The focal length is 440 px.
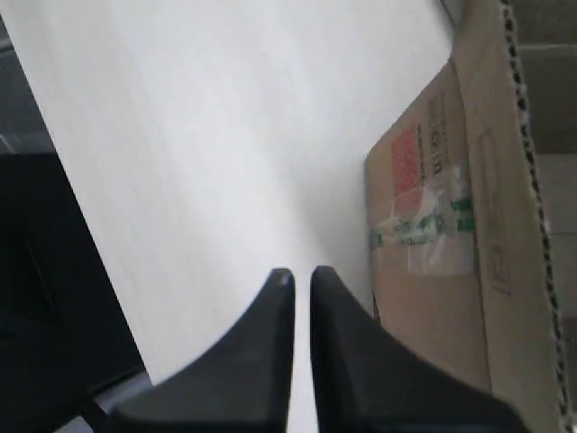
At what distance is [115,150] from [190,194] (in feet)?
0.219

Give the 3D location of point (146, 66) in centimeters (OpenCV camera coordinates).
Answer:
(-11.1, -10.5, 35.3)

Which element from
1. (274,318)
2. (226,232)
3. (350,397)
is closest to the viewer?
(350,397)

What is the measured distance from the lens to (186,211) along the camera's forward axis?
0.342m

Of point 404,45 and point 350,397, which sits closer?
point 350,397

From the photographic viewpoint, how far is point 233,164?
0.348 m

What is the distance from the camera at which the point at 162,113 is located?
1.147 ft

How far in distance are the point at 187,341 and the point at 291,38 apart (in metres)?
0.250

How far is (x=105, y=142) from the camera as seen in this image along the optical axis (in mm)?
344

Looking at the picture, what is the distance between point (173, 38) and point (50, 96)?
0.104m

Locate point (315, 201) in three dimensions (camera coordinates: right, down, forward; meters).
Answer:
(0.022, 0.002, 0.348)

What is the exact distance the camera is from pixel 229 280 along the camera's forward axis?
1.105 ft

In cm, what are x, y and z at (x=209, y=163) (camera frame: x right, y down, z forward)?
(-6.1, -2.7, 34.7)

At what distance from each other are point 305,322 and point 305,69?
0.199 meters

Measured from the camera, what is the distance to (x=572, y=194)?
30.8 centimetres

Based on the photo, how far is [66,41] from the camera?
35.0 cm

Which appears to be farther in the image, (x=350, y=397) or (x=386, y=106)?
(x=386, y=106)

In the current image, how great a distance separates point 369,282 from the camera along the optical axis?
0.345m

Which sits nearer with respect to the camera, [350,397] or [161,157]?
[350,397]

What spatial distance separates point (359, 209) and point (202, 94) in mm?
154

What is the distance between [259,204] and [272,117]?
0.070m

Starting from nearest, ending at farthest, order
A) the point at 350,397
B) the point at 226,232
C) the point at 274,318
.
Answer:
the point at 350,397, the point at 274,318, the point at 226,232

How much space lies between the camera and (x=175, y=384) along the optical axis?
0.204ft
